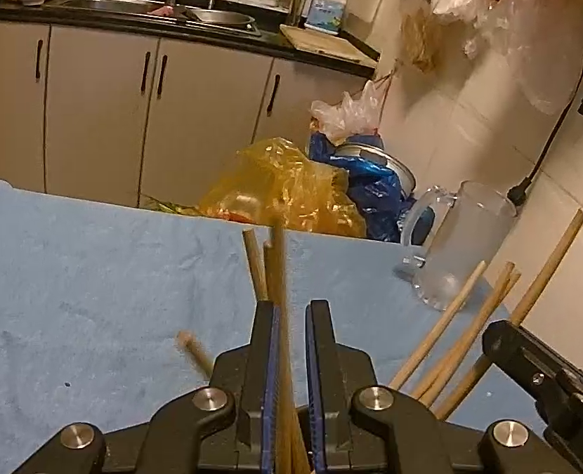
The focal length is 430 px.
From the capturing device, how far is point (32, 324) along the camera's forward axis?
0.329 metres

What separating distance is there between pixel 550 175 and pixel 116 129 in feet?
4.135

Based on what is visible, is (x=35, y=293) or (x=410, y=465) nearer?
(x=410, y=465)

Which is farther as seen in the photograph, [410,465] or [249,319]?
[249,319]

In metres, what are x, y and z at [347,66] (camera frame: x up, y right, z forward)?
(0.552, 0.182, 1.322)

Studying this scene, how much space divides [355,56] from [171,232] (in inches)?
42.15

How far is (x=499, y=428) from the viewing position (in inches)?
2.79

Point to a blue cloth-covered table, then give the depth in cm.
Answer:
(50, 296), 36.1 cm

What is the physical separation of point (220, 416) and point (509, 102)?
0.845 meters

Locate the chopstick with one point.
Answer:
[277,255]

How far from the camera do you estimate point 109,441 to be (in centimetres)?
7.9

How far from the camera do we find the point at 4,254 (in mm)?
377

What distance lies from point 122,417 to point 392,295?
341 millimetres

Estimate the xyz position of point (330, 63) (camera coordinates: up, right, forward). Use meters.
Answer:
(0.553, 0.125, 1.304)

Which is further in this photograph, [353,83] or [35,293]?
[353,83]

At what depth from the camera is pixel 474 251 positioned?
1.556ft

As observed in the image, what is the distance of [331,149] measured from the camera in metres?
1.014

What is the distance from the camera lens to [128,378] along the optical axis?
326 mm

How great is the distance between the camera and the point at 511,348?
0.553 feet
